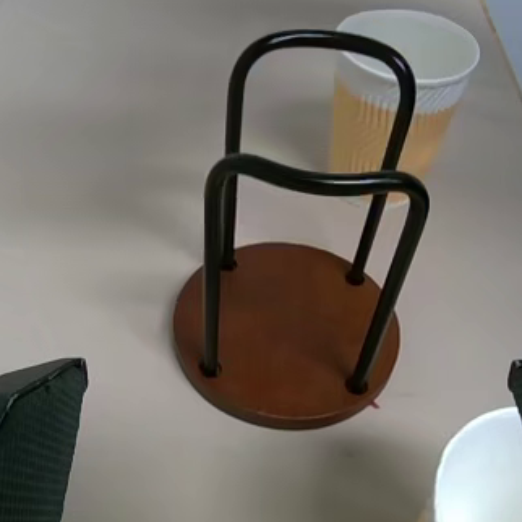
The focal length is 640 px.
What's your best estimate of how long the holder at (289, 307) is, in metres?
Roughly 0.154 m
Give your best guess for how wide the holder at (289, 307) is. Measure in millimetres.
Roughly 70 mm
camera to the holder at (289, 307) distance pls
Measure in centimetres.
Roughly 30.2 cm
